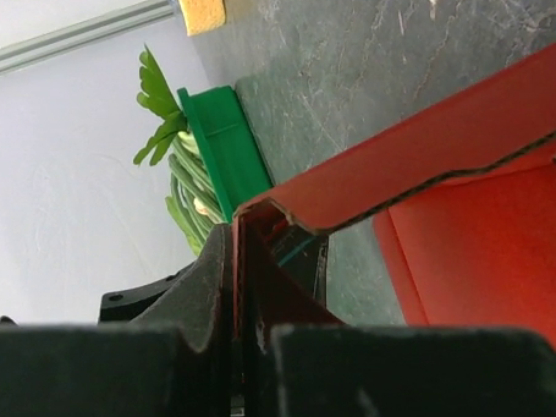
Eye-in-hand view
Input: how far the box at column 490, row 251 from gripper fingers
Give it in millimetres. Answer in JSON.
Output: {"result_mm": 84}
